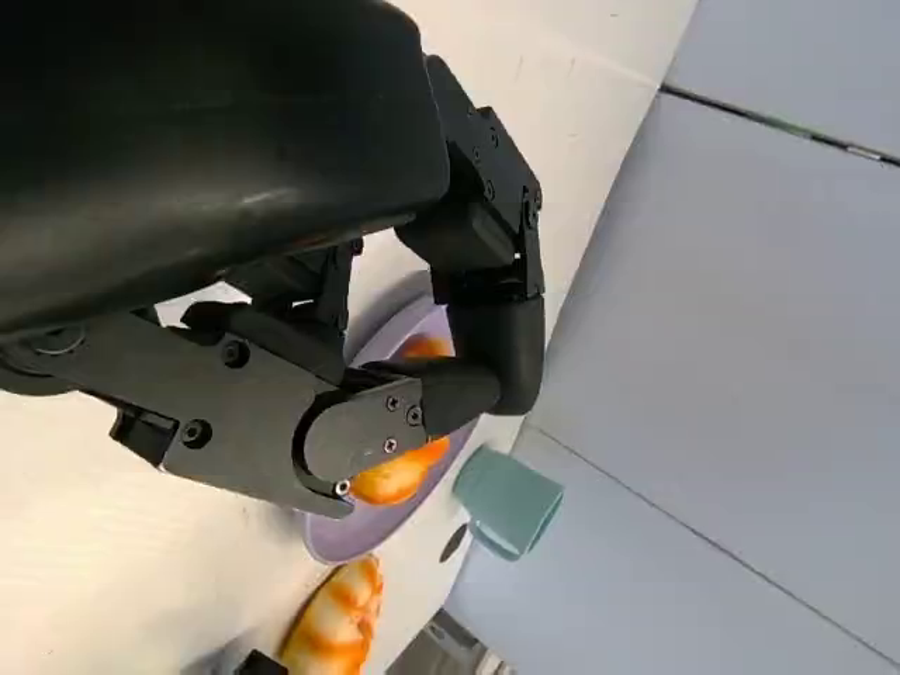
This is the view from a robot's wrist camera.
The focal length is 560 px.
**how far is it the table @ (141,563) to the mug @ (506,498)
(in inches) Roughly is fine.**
About 13 inches.

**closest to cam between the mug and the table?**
The table.

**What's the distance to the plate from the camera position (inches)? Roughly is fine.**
About 14 inches.

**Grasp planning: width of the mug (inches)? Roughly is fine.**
About 4 inches.

